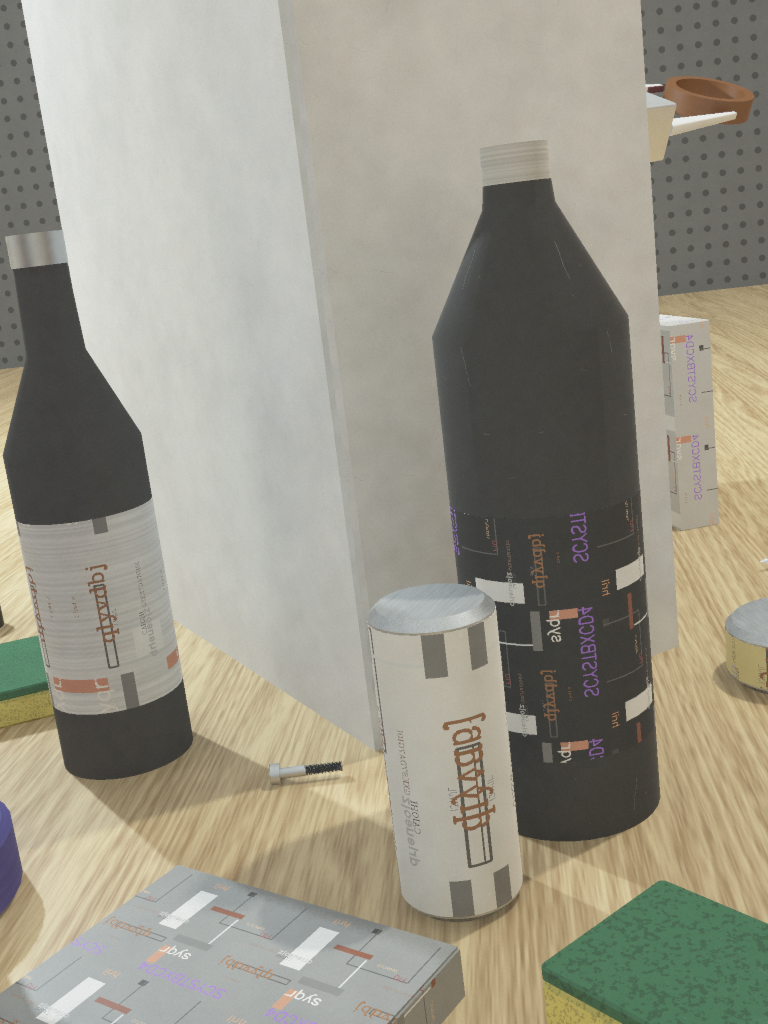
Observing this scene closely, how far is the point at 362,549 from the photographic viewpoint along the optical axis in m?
0.622

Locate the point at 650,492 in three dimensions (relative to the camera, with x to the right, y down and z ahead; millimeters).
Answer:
(164, -12, 720)

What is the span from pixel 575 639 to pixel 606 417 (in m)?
0.098

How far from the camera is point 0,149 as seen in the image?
10.600 feet

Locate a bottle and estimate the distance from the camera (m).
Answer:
(551, 502), 0.500 m

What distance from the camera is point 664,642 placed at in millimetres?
745

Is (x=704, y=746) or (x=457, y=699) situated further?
(x=704, y=746)

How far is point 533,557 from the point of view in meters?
0.508

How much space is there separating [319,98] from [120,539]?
252 millimetres

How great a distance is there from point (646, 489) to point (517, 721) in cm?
23.7

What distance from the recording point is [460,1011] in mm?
434

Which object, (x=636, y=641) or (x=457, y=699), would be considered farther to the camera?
(x=636, y=641)

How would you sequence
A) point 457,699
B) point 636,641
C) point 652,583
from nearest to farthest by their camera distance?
point 457,699 < point 636,641 < point 652,583

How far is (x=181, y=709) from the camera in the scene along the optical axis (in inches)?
26.81

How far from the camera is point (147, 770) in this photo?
2.177ft

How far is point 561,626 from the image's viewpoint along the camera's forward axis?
1.685 feet

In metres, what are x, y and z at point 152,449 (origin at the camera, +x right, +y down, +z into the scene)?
(-0.174, -0.047, 0.880)

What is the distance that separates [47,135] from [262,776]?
56.9cm
